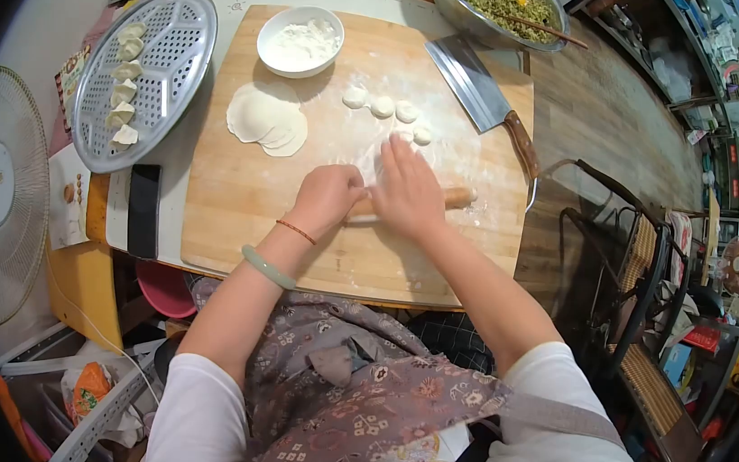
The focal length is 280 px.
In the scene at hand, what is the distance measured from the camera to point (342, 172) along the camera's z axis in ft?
1.113

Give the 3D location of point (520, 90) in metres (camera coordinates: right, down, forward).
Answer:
(0.297, -0.278, 0.440)

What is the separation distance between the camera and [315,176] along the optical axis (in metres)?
0.335

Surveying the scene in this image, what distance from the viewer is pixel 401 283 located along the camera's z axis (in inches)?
17.14

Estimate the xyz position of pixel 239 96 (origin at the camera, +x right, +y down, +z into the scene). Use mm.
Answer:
(-206, -208, 364)

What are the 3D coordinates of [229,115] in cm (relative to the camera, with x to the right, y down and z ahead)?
(-22.0, -17.7, 36.6)

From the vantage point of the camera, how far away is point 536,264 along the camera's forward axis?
1.084 m

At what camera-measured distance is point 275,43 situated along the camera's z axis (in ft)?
1.133

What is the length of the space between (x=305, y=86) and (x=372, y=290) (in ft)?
1.111

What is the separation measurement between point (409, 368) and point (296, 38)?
19.33 inches

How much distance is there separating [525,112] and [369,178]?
341 millimetres

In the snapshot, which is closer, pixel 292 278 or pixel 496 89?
pixel 292 278

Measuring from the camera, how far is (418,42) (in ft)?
1.331

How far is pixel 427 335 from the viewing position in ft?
1.506

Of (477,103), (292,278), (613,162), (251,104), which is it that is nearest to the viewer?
(292,278)

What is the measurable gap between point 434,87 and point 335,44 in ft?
0.595

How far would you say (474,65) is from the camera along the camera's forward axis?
53.6 centimetres

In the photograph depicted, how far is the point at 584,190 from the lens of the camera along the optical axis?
1154 millimetres

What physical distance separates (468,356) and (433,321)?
3.62 inches

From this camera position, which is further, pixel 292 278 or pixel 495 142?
pixel 495 142

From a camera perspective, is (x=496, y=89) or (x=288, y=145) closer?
(x=288, y=145)

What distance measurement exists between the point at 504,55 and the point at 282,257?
22.42 inches

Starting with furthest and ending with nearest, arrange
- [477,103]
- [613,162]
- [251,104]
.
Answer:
[613,162] > [477,103] > [251,104]
